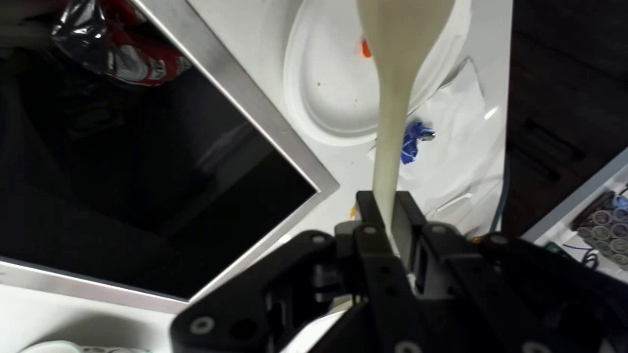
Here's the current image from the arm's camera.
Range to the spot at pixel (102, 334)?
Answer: Approximately 286 millimeters
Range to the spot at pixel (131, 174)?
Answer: Approximately 493 millimeters
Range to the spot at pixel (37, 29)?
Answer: Approximately 392 millimeters
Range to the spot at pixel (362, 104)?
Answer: Approximately 270 millimeters
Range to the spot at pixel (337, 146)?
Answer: Approximately 268 millimeters
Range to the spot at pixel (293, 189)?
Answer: Approximately 324 millimeters
